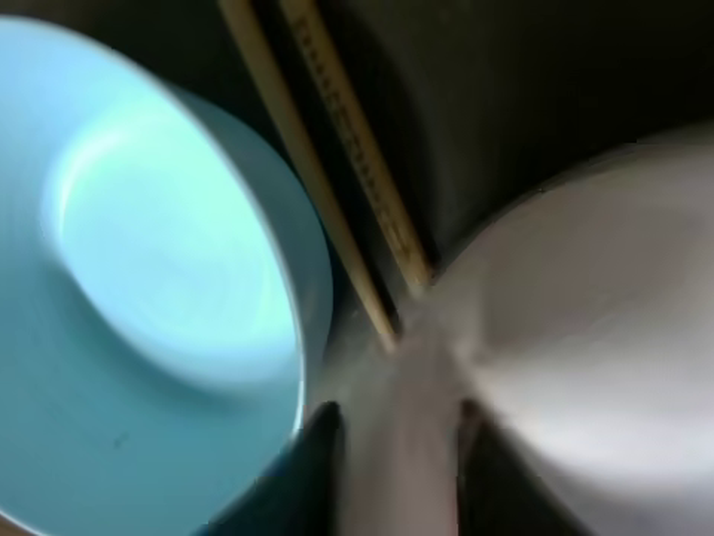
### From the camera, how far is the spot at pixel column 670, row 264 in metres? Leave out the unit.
0.099

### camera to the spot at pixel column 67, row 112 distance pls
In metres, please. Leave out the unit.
0.131

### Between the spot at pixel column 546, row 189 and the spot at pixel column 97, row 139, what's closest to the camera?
spot at pixel column 546, row 189

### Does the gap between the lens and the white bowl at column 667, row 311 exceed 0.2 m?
No.

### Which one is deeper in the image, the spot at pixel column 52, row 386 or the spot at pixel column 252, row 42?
spot at pixel column 52, row 386

